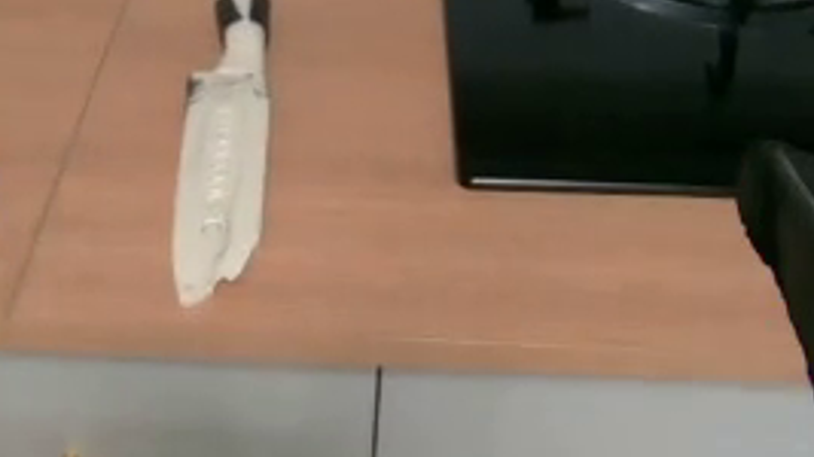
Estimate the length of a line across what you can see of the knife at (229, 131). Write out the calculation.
Real span ≈ 4.0 cm
Opposite edges: (184, 128), (266, 134)
Span in pixels = √((266 - 184)² + (134 - 128)²) = 82 px
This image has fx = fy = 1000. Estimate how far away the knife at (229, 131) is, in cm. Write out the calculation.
Distance = focal length × real span / span in pixels = 1000 × 4.0 / 82 = 48.8 cm
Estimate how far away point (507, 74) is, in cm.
53.0
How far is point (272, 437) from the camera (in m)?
0.478
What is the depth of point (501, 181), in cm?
47.3
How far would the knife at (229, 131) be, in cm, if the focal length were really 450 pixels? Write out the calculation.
Distance = focal length × real span / span in pixels = 450 × 4.0 / 82 = 22.0 cm
